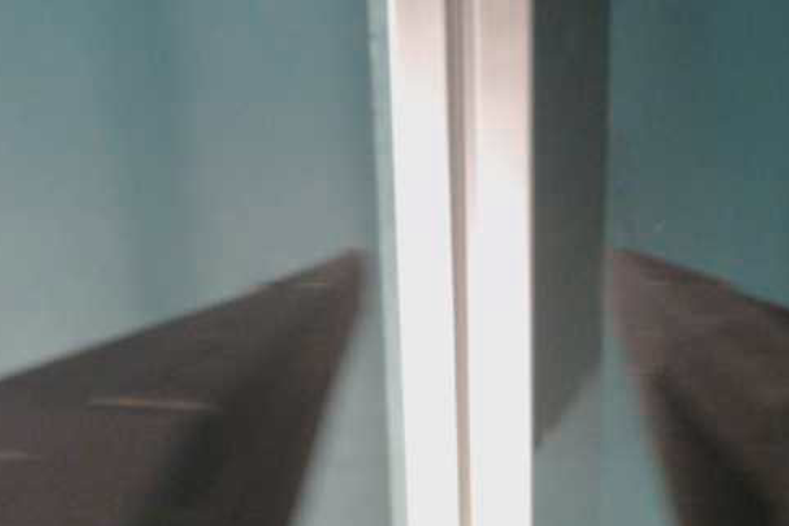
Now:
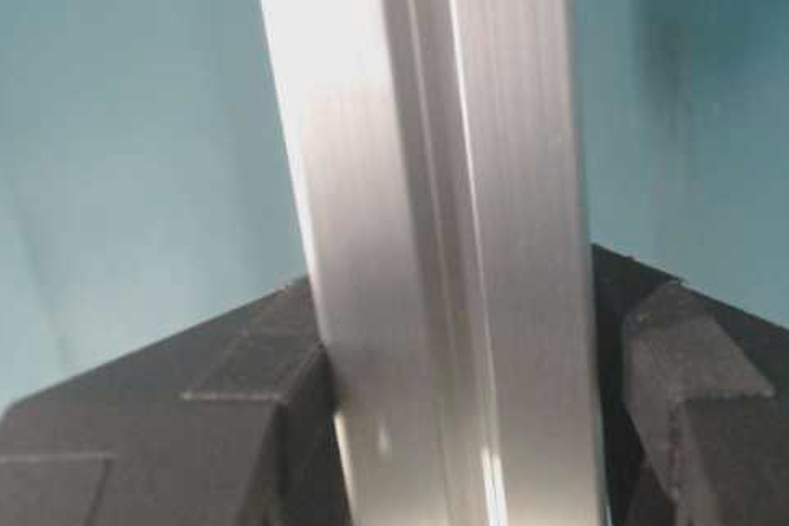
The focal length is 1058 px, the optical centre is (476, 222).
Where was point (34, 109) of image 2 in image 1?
out of view
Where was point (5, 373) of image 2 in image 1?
out of view
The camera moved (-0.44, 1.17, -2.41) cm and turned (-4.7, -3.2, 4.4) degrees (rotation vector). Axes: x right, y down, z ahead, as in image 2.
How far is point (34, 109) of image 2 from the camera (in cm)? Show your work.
In image 1: out of view, so can't triangulate
Estimated depth ~ 30.8 cm
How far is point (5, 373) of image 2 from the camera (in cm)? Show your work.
In image 1: out of view, so can't triangulate
Estimated depth ~ 34.2 cm
